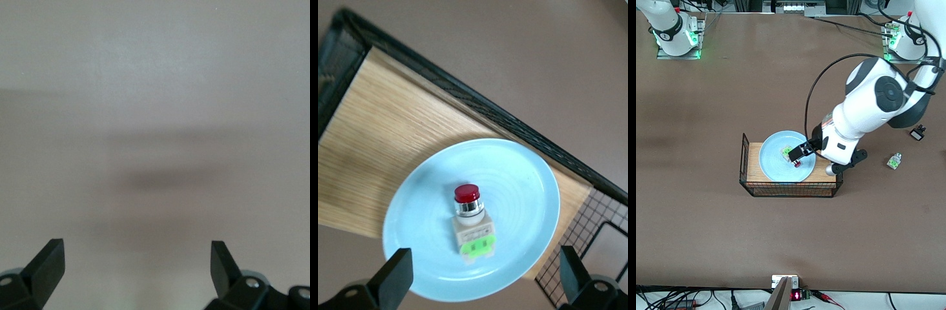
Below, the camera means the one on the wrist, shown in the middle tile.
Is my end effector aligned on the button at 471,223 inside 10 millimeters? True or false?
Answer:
false
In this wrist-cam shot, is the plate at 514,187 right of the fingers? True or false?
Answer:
true
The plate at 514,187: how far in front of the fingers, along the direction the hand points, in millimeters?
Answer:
114 millimeters
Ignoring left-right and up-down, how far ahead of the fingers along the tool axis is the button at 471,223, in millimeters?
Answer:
73 millimeters
